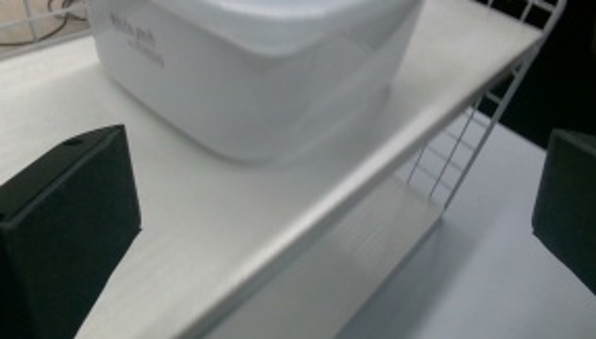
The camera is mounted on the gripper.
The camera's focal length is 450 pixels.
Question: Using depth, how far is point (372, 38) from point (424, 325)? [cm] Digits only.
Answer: 26.1

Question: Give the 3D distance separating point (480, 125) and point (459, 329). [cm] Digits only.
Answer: 28.8

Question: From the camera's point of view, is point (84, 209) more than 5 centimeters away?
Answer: Yep

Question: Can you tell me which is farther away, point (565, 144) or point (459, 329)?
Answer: point (459, 329)

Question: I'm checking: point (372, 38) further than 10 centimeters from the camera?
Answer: Yep

